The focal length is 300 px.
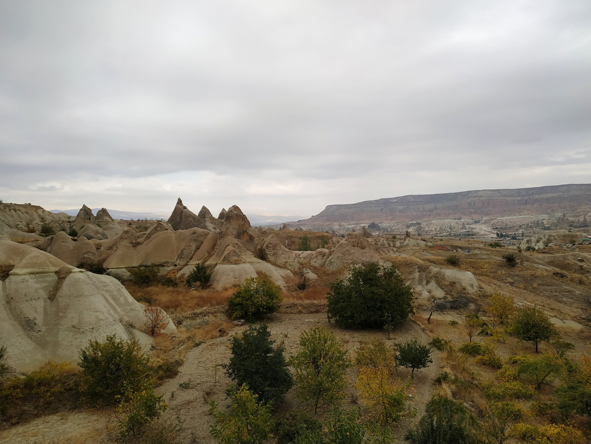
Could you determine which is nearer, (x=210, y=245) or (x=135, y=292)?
(x=135, y=292)

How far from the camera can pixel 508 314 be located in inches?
899

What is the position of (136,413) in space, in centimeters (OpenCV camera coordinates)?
(-474, 571, 883)

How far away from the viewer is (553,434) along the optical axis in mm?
8891

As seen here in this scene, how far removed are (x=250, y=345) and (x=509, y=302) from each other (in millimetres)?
21574

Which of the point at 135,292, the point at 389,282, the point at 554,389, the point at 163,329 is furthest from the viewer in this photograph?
the point at 135,292

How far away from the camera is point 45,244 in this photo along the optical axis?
36281 mm

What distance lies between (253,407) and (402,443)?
15.9ft

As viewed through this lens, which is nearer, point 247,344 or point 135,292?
point 247,344

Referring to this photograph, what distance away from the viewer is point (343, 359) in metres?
11.6

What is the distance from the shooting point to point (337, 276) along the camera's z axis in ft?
125

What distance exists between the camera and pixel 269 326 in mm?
22062

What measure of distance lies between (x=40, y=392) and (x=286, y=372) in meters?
8.86

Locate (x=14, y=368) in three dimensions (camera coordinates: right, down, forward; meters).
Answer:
(-10.53, 5.48, 11.07)

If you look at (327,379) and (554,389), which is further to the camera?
(554,389)

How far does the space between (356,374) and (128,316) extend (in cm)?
1233

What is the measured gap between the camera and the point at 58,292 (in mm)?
14102

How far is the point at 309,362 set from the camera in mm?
11477

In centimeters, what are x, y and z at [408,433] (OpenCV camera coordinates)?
(348, 651, 912)

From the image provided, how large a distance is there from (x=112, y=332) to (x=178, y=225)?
45086 mm

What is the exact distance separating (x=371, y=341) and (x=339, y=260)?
2643cm

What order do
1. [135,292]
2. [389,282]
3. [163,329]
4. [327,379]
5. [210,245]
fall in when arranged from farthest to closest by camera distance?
[210,245] > [135,292] > [389,282] > [163,329] > [327,379]

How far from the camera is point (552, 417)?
11.0 meters
